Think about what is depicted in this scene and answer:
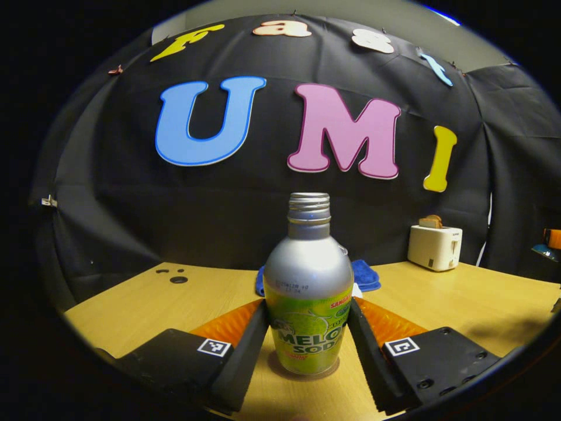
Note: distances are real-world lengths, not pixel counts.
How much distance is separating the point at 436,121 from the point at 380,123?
31.6 cm

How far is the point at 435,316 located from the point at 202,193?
0.64 m

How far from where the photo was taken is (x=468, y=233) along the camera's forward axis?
1.646ft

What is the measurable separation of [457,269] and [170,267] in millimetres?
980

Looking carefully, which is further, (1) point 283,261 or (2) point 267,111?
(2) point 267,111

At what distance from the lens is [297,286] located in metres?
0.10

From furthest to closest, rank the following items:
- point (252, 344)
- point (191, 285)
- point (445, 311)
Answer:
point (191, 285) → point (445, 311) → point (252, 344)

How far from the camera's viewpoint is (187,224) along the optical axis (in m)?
0.50

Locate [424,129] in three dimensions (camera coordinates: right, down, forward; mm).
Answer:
(511, -351, 471)

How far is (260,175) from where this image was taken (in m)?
0.48

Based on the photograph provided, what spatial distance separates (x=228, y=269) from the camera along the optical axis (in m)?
0.53

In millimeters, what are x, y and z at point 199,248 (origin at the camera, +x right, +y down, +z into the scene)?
(-245, 124, 511)

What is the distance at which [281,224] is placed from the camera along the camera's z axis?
0.51m

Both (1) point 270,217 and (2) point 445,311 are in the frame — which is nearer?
(2) point 445,311

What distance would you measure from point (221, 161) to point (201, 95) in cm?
26.7

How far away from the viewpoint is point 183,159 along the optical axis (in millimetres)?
454

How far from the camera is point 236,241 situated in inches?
20.05

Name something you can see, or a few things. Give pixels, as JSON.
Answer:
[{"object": "water bottle", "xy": [308, 286]}, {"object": "tabletop", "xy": [460, 298]}]
